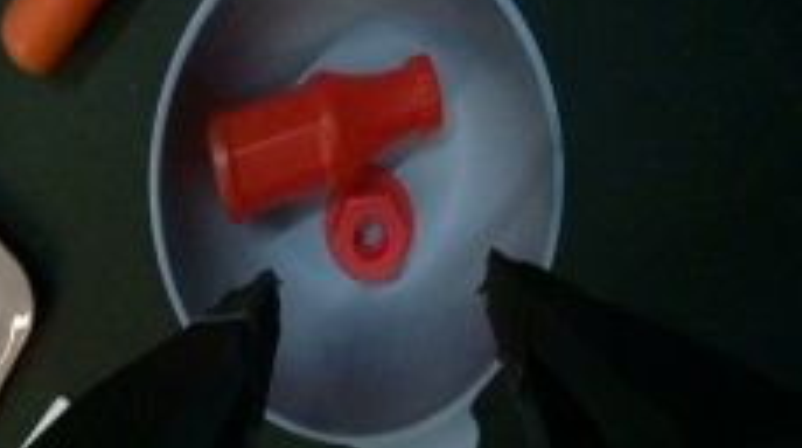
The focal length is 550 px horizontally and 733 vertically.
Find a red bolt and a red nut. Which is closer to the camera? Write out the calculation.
Red bolt: pixel (323, 131), depth ≈ 17.4 cm
Red nut: pixel (369, 225), depth ≈ 20.6 cm
Depths: 17.4 < 20.6
Closer: red bolt
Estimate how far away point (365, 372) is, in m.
0.195
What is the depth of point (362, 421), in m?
0.180
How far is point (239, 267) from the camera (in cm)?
19.3
